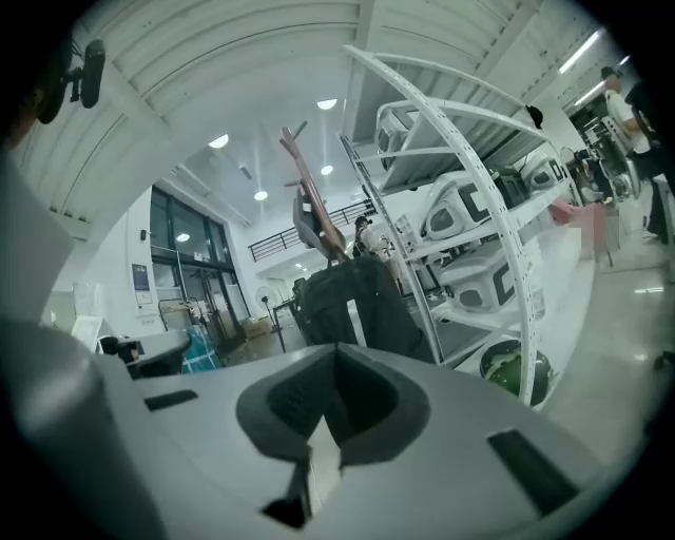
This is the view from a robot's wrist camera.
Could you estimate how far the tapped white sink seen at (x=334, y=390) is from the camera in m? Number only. No tapped white sink in this image
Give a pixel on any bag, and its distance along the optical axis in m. (x=353, y=305), 0.42 m
